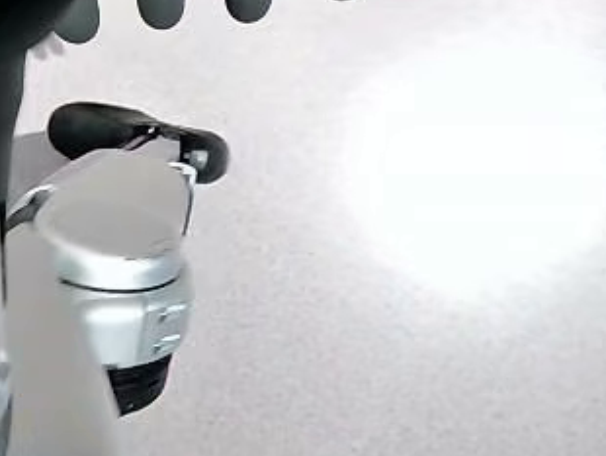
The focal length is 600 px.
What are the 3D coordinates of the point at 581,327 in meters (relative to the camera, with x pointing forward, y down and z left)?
(0.686, 0.098, -0.282)

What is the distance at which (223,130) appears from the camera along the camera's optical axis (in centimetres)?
64.9

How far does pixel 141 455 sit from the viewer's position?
2.295 feet

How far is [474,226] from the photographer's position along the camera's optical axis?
0.669m

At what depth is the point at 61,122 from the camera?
0.632 meters

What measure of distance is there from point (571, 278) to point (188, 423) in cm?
43.5

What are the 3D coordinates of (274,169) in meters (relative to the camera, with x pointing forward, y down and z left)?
(0.657, -0.064, 0.030)

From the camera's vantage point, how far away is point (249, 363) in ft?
2.251

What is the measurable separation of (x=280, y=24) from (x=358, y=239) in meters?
0.247

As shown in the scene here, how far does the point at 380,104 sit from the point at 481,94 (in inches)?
4.08

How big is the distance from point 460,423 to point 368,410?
95 millimetres

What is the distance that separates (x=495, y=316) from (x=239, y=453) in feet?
1.025

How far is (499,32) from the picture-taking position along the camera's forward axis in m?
0.642

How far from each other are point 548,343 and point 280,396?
0.284 m

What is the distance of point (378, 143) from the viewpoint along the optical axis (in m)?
0.656

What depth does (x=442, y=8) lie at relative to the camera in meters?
0.636

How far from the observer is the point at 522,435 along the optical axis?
70.1 centimetres

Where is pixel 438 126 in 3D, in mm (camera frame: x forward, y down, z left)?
(654, -109, -143)
